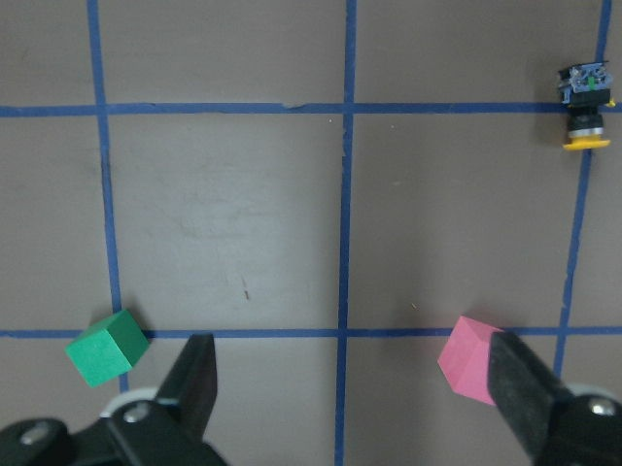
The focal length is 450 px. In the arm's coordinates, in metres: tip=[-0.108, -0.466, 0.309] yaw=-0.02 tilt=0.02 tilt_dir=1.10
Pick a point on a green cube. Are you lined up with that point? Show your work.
Green cube: at (107, 349)
Where the gripper would land: (334, 212)
Offset right in the image ≈ -0.220 m
Offset up in the image ≈ -0.123 m
Image right, in the arm's axes = (cos(yaw), sin(yaw)) = (cos(-0.02), sin(-0.02)) = (1.000, -0.020)
Image up, in the arm's axes = (-sin(yaw), cos(yaw)) = (0.020, 1.000)
Move = offset right × image right + offset up × image up = -0.220 × (1.000, -0.020) + (-0.123) × (0.020, 1.000) = (-0.222, -0.119) m
Target = tip + move = (-0.108, -0.466) + (-0.222, -0.119) = (-0.330, -0.585) m
Length of the move = √((-0.222)² + (-0.119)²) = 0.252 m
Lined up (within 0.02 m)? 0.252 ≥ 0.02, so no
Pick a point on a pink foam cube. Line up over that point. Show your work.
Pink foam cube: at (463, 359)
Where the gripper would land: (334, 212)
Offset right in the image ≈ 0.125 m
Offset up in the image ≈ -0.142 m
Image right, in the arm's axes = (cos(yaw), sin(yaw)) = (cos(-0.02), sin(-0.02)) = (1.000, -0.020)
Image up, in the arm's axes = (-sin(yaw), cos(yaw)) = (0.020, 1.000)
Move = offset right × image right + offset up × image up = 0.125 × (1.000, -0.020) + (-0.142) × (0.020, 1.000) = (0.122, -0.144) m
Target = tip + move = (-0.108, -0.466) + (0.122, -0.144) = (0.014, -0.610) m
Length of the move = √(0.122² + (-0.144)²) = 0.189 m
Already lined up (within 0.02 m)? 0.189 ≥ 0.02, so no
